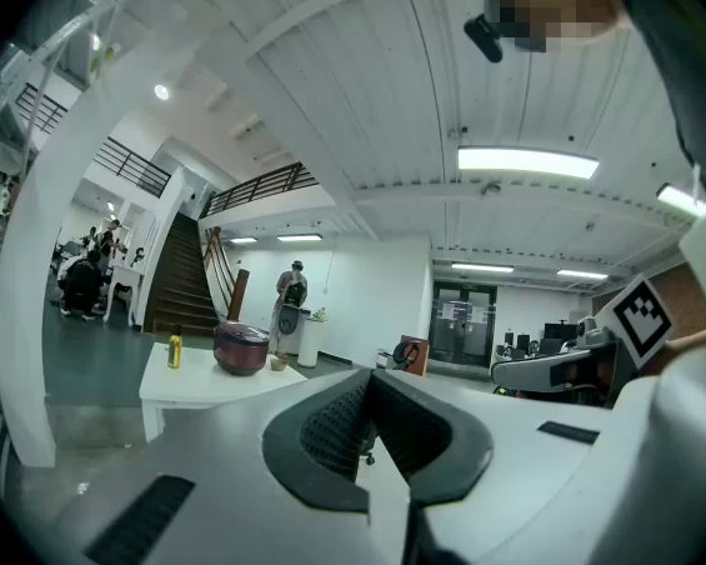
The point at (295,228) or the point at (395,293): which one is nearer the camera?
Of the two, the point at (295,228) and the point at (395,293), the one nearest the camera is the point at (395,293).
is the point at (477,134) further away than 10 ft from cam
no
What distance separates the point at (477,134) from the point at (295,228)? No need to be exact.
Between the point at (477,134) and the point at (295,228), the distance is 13 ft.
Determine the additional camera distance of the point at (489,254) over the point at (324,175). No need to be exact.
The depth gap between the point at (324,175) and the farther point at (489,254) is 4 ft.
